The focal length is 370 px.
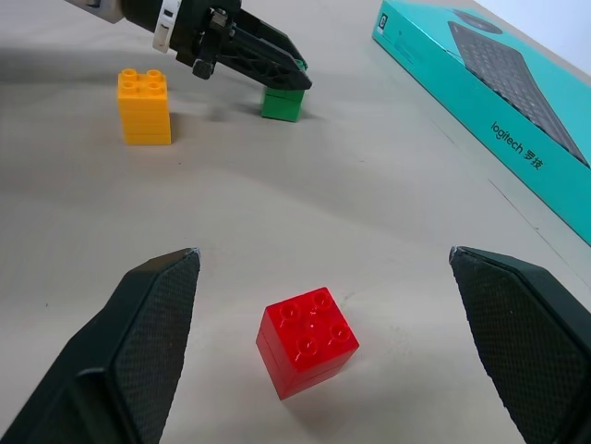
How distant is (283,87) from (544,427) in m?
0.253

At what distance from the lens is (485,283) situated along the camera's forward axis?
0.274 ft

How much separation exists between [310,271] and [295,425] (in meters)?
0.080

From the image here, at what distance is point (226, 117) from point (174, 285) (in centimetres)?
22.9

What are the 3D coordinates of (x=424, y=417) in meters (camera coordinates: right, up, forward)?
(0.060, -0.089, 0.164)

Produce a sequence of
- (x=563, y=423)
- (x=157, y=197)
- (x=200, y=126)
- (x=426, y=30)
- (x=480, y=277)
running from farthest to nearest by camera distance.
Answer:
(x=426, y=30)
(x=200, y=126)
(x=157, y=197)
(x=480, y=277)
(x=563, y=423)

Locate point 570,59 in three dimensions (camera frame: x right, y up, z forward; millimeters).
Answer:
(434, 252, 566)

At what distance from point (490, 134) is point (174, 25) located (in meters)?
0.285

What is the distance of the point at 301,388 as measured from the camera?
15.5cm

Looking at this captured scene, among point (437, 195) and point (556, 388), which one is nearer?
point (556, 388)

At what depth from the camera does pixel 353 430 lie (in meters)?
0.157

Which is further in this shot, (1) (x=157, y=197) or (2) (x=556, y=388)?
(1) (x=157, y=197)

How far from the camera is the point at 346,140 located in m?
0.302

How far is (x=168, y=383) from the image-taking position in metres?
0.076

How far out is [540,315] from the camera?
0.065m

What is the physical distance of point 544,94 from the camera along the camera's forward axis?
34.8cm

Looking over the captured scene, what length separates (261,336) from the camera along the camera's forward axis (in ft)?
0.528

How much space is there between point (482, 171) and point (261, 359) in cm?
25.6

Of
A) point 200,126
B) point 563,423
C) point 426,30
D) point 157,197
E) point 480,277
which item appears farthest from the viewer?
point 426,30

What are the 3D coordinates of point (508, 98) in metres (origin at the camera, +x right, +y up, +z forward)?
(0.193, 0.110, 0.324)

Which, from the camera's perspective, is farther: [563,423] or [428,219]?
[428,219]

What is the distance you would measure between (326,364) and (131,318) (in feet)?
0.317

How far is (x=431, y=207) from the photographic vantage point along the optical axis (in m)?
0.269
